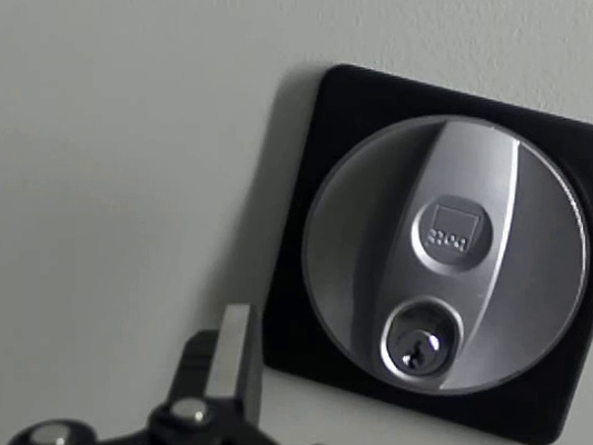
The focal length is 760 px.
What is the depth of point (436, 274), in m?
0.19
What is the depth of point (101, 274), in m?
0.22
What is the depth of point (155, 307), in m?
0.22
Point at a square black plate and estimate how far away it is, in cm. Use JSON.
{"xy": [366, 98], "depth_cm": 20.2}
